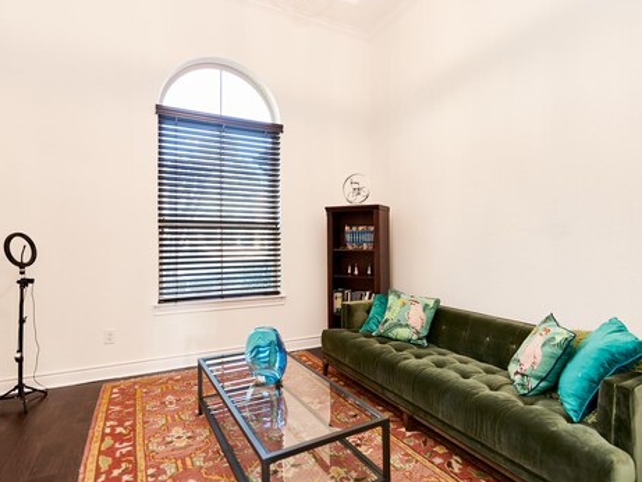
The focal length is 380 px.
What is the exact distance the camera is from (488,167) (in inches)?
121

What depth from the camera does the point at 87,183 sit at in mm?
3430

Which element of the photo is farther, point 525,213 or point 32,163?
point 32,163

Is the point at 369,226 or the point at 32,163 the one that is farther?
the point at 369,226

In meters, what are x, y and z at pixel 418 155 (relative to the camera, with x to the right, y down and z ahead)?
(1.01, -0.89, 3.86)

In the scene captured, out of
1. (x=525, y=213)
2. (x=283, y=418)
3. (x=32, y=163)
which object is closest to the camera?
(x=283, y=418)

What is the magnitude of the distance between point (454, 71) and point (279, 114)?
1.86 m

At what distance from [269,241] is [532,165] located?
8.70 ft

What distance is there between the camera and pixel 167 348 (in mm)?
3741

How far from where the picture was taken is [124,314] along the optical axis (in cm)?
358

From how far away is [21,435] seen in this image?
8.32 ft

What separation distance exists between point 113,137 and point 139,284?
53.6 inches

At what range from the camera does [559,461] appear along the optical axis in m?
1.53

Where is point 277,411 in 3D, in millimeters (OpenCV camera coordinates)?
(-229, 927, 2122)

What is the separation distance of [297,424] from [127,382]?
2.12 m

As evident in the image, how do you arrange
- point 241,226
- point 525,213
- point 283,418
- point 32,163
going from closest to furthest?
point 283,418 < point 525,213 < point 32,163 < point 241,226

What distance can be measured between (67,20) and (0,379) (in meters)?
3.03

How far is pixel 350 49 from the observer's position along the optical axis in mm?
4583

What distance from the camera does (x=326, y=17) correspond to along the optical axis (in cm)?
433

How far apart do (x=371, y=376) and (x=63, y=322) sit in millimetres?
2628

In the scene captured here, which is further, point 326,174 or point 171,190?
point 326,174

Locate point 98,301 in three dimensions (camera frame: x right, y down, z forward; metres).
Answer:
(-1.95, 0.53, 3.48)

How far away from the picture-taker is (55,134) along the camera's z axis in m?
3.34
